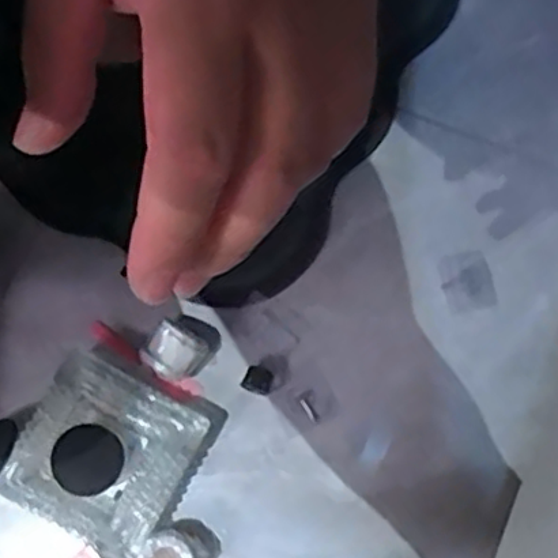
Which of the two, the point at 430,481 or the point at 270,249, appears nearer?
the point at 430,481

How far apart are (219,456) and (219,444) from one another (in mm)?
12

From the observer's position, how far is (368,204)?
769mm

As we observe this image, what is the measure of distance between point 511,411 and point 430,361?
3.59 inches

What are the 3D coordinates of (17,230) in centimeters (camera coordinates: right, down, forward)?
(-26.2, -4.8, 77.2)

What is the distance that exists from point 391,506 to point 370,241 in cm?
25.8

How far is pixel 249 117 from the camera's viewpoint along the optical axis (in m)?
0.209

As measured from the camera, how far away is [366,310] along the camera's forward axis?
752mm

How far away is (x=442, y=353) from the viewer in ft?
2.445

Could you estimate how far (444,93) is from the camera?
80.4cm

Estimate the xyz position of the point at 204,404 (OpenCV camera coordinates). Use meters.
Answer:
(-0.071, 0.121, 0.733)

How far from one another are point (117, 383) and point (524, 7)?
1.919 feet

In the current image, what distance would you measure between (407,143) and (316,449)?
1.066ft

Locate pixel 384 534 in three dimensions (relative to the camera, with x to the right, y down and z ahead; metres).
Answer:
(0.099, 0.240, 0.709)

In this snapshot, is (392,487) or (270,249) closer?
(392,487)

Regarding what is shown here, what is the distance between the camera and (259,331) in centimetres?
74.6

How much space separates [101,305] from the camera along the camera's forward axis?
76.1cm

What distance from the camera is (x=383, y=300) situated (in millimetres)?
753

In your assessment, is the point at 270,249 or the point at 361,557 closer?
the point at 361,557

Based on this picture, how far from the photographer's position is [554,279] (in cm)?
75.6

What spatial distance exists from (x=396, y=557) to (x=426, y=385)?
164mm
